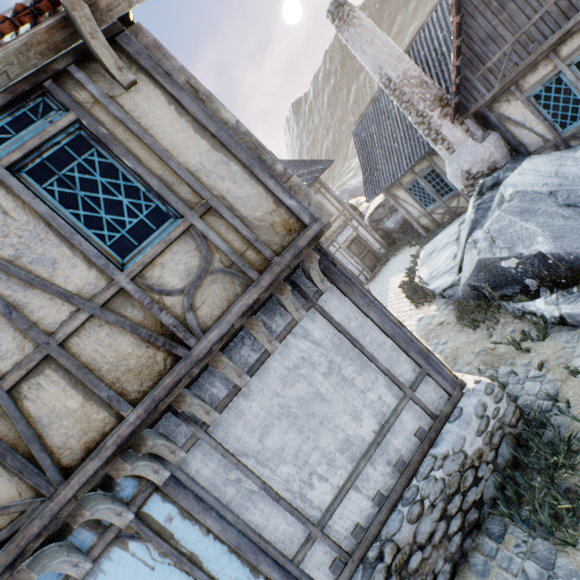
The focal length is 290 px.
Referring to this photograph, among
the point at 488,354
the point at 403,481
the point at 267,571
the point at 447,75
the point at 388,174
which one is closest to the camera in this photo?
the point at 267,571

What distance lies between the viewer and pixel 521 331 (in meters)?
5.21

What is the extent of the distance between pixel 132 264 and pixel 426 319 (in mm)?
7772

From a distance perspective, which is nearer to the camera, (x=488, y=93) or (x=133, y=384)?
(x=133, y=384)

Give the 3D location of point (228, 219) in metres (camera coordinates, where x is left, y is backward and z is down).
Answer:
(0.63, -2.98, -0.72)

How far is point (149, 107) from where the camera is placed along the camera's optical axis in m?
2.98

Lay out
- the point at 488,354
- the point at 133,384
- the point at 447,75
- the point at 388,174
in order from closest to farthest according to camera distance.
the point at 133,384 → the point at 488,354 → the point at 447,75 → the point at 388,174

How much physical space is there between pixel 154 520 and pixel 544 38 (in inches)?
433

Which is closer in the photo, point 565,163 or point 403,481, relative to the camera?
point 403,481

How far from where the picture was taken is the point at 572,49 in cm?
627

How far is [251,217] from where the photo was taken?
10.1 ft

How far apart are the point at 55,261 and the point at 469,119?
10.4 metres

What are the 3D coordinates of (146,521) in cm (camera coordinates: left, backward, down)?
(149, -300, 240)

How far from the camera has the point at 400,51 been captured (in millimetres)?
8297

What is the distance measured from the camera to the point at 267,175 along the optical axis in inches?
124

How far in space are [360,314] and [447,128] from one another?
772 centimetres

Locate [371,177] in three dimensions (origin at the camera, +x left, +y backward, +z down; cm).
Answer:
(-371, -1325, -516)

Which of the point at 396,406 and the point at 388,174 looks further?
the point at 388,174

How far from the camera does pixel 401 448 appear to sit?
3756 mm

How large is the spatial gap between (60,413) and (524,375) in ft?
20.2

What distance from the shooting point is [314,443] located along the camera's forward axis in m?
3.50

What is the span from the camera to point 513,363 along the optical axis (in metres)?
4.99

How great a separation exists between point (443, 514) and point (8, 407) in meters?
4.69
